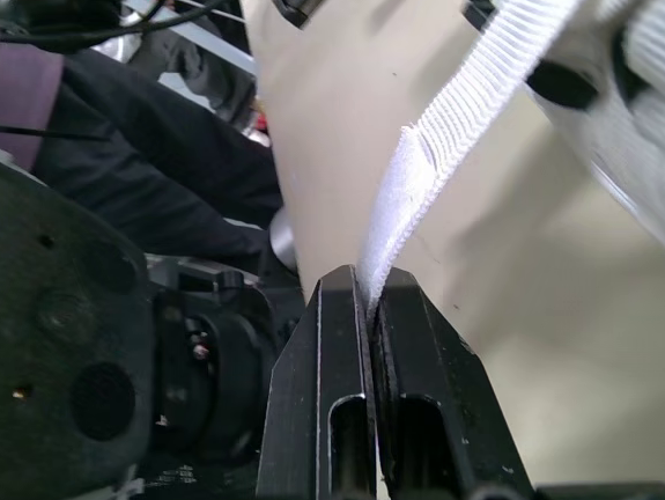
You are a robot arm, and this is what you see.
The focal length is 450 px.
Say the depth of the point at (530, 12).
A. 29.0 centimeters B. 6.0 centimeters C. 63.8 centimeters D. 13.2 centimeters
B. 6.0 centimeters
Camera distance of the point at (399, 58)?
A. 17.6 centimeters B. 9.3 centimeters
A. 17.6 centimeters
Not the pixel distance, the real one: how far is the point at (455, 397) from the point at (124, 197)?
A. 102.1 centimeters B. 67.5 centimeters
B. 67.5 centimeters
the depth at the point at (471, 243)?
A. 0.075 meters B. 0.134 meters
B. 0.134 meters
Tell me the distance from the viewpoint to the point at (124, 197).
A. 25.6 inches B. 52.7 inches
A. 25.6 inches
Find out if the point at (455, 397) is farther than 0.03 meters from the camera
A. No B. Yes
B. Yes
